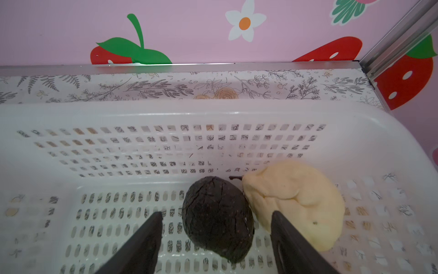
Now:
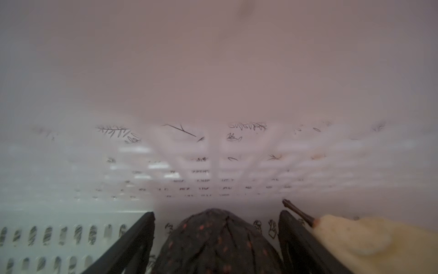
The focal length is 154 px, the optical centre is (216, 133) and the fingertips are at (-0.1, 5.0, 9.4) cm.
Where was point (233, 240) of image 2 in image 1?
[214, 185]
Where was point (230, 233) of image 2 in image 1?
[213, 183]
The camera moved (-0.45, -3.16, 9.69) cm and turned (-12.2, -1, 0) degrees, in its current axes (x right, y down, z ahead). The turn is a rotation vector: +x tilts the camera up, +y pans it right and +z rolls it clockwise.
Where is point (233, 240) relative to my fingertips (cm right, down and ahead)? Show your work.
Match in image 1: (214, 185)
Lens distortion: small
Without the rotation = (214, 185) rotated by (12.2, 1, 0) degrees = (217, 150)
Disparity in y = 150 - 240 = -90 px
Pixels from centre = 150 - 133 = 17 px
Depth = (focal length × move down - pixels from centre × move ahead) / disparity = (154 × (-3.16) - 17 × 9.69) / (-90) = (-486.64 - 164.73) / (-90) = -651.37 / (-90) = 7.2 cm
Right of the camera ≈ 0.8 cm
Down from the camera ≈ 4.7 cm
From the fingertips = (right, down, depth) - fingertips = (0.8, 4.7, 7.2) - (-0.1, 5.0, 9.4) = (0.9, -0.3, -2.2) cm
Would the fingertips close on that exact spot? maybe
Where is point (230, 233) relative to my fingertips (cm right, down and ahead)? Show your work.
Match in image 1: (213, 183)
Lens distortion: small
Without the rotation = (213, 183) rotated by (12.2, 1, 0) degrees = (216, 149)
Disparity in y = 149 - 233 = -84 px
Pixels from centre = 149 - 133 = 16 px
Depth = (focal length × move down - pixels from centre × move ahead) / disparity = (154 × (-3.16) - 16 × 9.69) / (-84) = (-486.64 - 155.04) / (-84) = -641.68 / (-84) = 7.6 cm
Right of the camera ≈ 0.7 cm
Down from the camera ≈ 4.7 cm
From the fingertips = (right, down, depth) - fingertips = (0.7, 4.7, 7.6) - (-0.1, 5.0, 9.4) = (0.8, -0.3, -1.8) cm
Would the fingertips close on that exact spot? maybe
